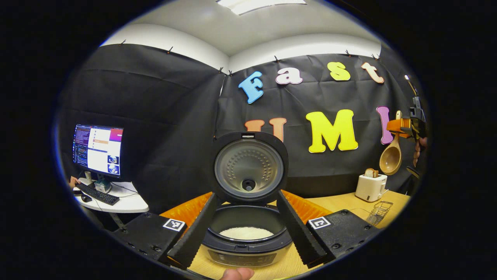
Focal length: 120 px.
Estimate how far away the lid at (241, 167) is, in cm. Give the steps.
Real size ≈ 20.3 cm
Edges: (214, 167), (287, 167)
Size in pixels = 287 - 214 = 73 px
Distance from the camera = focal length × real size / size in pixels = 120 × 20.3 / 73 = 33.4 cm
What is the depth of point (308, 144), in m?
0.698
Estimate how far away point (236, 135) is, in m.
0.299
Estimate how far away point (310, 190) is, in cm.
64.6
